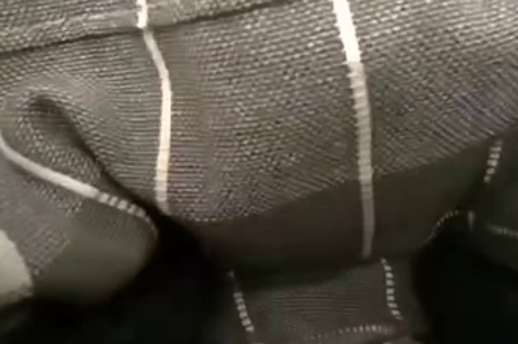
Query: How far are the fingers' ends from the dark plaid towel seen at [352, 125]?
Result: approx 4.9 cm
